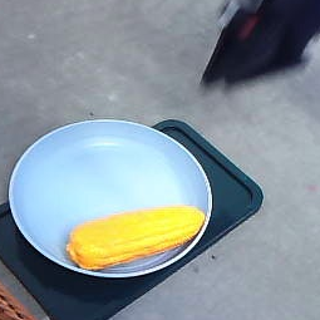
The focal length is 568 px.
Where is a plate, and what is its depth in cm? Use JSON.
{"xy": [93, 174], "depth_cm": 62.9}
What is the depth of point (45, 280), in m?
0.54
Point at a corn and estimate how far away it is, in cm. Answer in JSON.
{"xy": [136, 236], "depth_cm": 54.4}
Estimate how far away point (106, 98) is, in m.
0.71
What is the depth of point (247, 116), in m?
0.74
